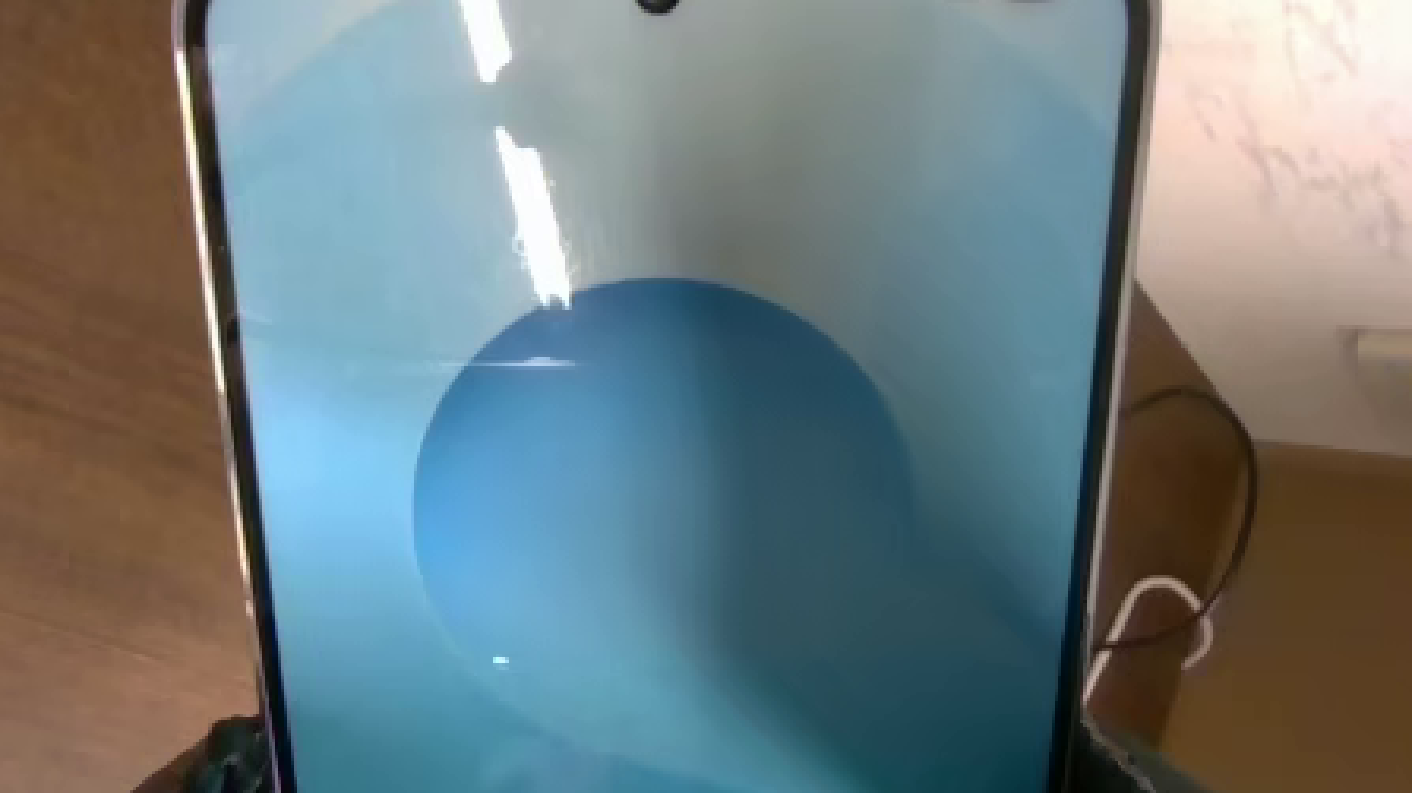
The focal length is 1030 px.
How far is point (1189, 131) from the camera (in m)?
0.63
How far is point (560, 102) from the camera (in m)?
0.08
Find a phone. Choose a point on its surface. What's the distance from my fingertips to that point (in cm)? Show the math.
Where the fingertips would meet: pixel (667, 775), depth ≈ 9.5 cm
Phone: pixel (664, 172), depth ≈ 7.8 cm
Ahead = object depth - fingertip depth = 7.8 - 9.5 = -1.7 cm
Right of the fingertips ≈ 0.0 cm
Down from the fingertips ≈ -5.2 cm
Total distance = √(ahead² + right² + down²) = √((-1.7)² + 0.0² + (-5.2)²) = 5.5 cm
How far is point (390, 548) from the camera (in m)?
0.09
